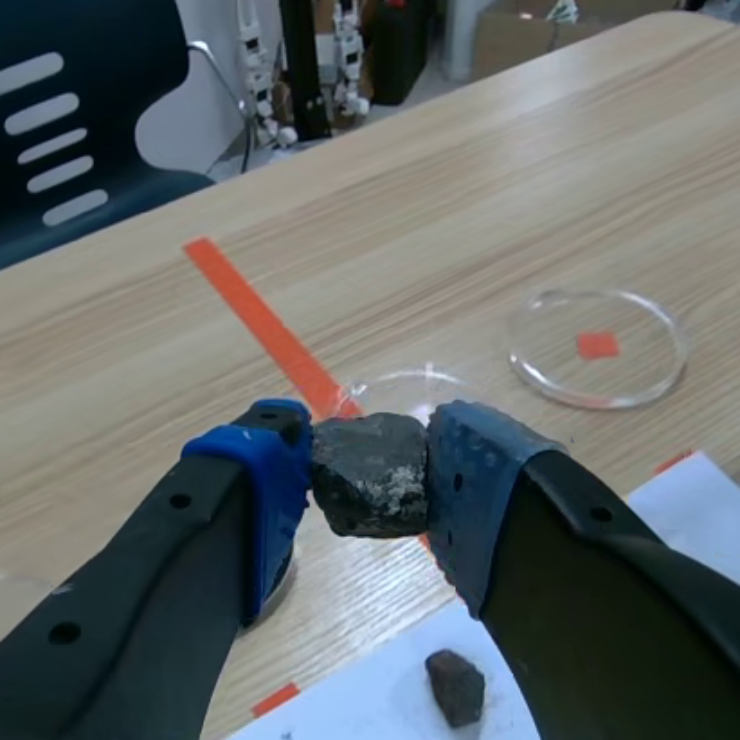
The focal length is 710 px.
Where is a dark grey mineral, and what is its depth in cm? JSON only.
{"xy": [371, 472], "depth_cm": 13.8}
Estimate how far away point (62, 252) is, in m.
0.517
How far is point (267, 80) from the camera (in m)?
1.810
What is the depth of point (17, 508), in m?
0.364
